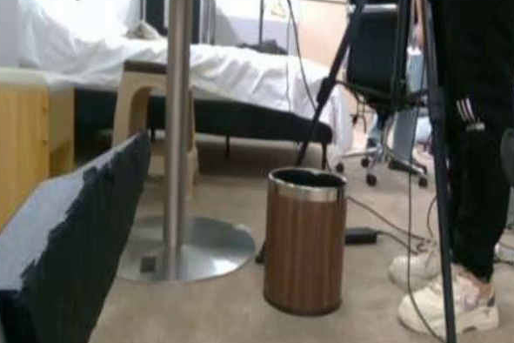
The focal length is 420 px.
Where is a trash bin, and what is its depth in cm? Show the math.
Location: (306, 198)
Opposite edges: (265, 239), (342, 244)
Size in the image = √((342 − 265)² + (244 − 239)²) = 77 px
Real size ≈ 20.2 cm
Depth = focal length × real size ÷ size in the image = 420 × 20.2 ÷ 77 = 110.2 cm
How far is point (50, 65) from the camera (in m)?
2.284
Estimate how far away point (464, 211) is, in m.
1.087
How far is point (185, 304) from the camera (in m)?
1.066
